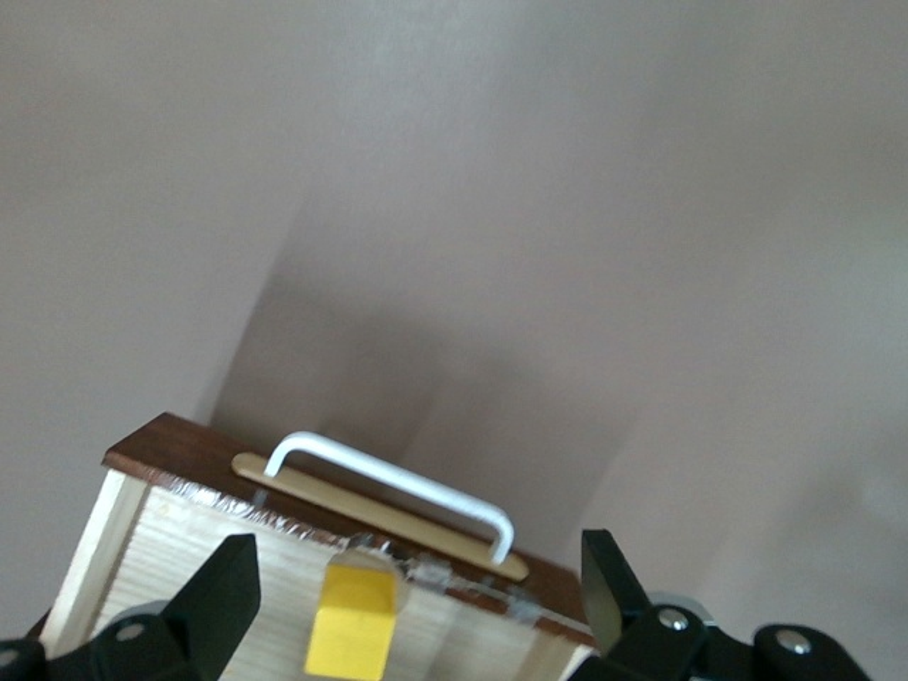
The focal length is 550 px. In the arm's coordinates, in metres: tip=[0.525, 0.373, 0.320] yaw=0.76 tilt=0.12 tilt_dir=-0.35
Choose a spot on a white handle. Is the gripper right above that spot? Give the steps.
White handle: at (309, 443)
Spot straight below the gripper: (421, 330)
Offset right in the image ≈ -0.070 m
Offset up in the image ≈ -0.039 m
Image right, in the arm's axes = (cos(yaw), sin(yaw)) = (cos(0.76), sin(0.76)) = (0.725, 0.689)
Image up, in the arm's axes = (-sin(yaw), cos(yaw)) = (-0.689, 0.725)
Move = offset right × image right + offset up × image up = -0.070 × (0.725, 0.689) + (-0.039) × (-0.689, 0.725) = (-0.024, -0.077) m
Goal = tip + move = (0.525, 0.373) + (-0.024, -0.077) = (0.501, 0.296) m
Length of the move = √((-0.024)² + (-0.077)²) = 0.081 m
Lined up (within 0.02 m)? 0.081 ≥ 0.02, so no
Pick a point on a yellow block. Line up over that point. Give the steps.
Yellow block: at (358, 603)
Spot straight below the gripper: (421, 330)
Offset right in the image ≈ -0.045 m
Offset up in the image ≈ -0.143 m
Image right, in the arm's axes = (cos(yaw), sin(yaw)) = (cos(0.76), sin(0.76)) = (0.725, 0.689)
Image up, in the arm's axes = (-sin(yaw), cos(yaw)) = (-0.689, 0.725)
Move = offset right × image right + offset up × image up = -0.045 × (0.725, 0.689) + (-0.143) × (-0.689, 0.725) = (0.066, -0.135) m
Goal = tip + move = (0.525, 0.373) + (0.066, -0.135) = (0.591, 0.238) m
Length of the move = √(0.066² + (-0.135)²) = 0.150 m
Lined up to begin with (within 0.02 m)? 0.150 ≥ 0.02, so no
